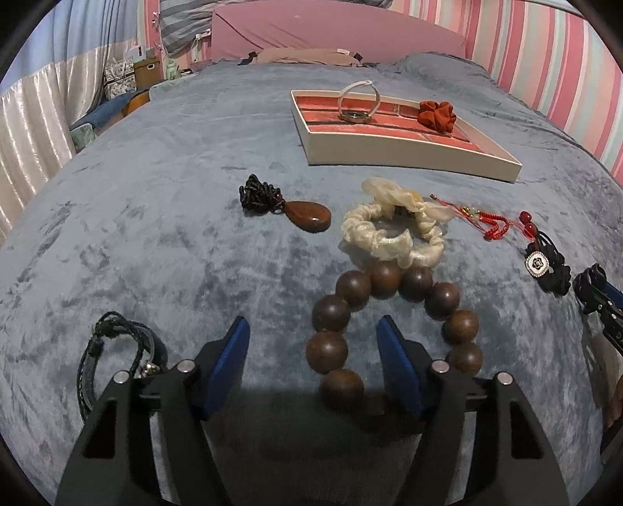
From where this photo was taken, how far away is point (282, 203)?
17.4 centimetres
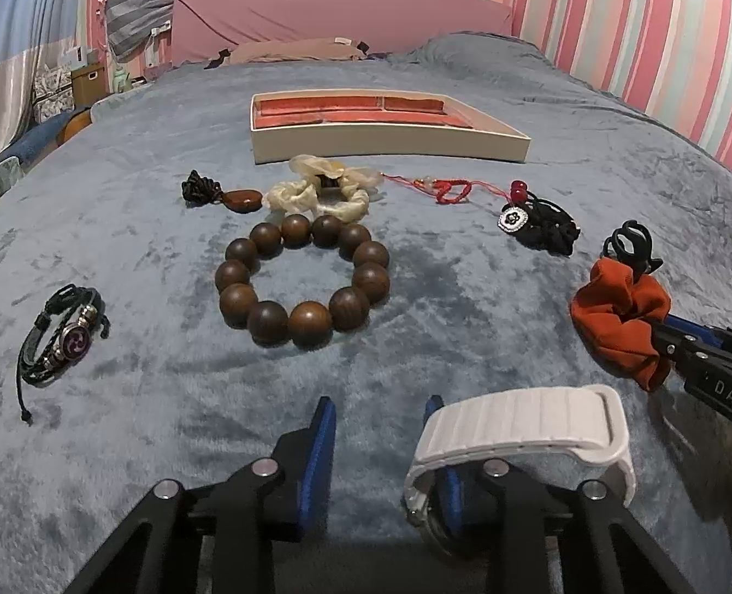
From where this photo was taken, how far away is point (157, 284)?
16.9 centimetres
